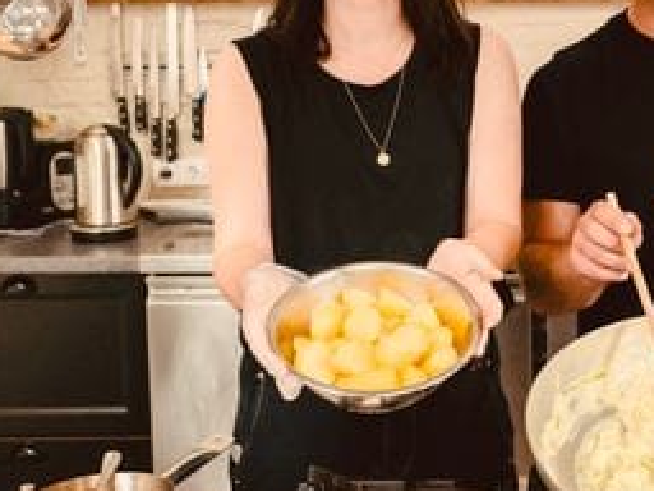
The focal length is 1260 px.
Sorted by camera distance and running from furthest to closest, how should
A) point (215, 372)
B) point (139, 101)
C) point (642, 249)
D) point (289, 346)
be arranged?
point (139, 101), point (215, 372), point (642, 249), point (289, 346)

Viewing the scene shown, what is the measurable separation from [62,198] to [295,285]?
237 cm

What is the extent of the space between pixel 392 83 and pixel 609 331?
0.67 metres

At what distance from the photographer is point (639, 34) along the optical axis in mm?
2036

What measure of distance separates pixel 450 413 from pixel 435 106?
0.50 metres

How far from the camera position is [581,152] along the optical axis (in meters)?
2.04

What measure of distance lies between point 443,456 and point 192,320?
1.36 metres

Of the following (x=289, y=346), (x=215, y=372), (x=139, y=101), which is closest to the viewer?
(x=289, y=346)

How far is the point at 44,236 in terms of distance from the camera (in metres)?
3.62

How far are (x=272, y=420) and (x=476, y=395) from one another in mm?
329

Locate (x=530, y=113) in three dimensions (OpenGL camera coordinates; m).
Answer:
(0.34, 0.22, -2.11)

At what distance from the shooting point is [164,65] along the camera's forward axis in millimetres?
3981

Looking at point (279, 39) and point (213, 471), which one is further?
point (213, 471)

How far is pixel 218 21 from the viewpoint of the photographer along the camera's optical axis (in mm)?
3991

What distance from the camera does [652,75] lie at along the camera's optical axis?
2.00 meters

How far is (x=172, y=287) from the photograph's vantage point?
3.29 metres

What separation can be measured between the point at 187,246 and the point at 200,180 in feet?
1.68

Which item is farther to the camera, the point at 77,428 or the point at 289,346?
the point at 77,428

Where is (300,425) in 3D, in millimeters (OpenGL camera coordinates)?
(-40, -285, -2033)

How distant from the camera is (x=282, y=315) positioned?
1.58 m

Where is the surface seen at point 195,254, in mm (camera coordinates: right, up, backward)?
(-325, -21, -3258)

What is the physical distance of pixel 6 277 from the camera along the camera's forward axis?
11.0ft

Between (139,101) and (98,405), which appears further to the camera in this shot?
(139,101)
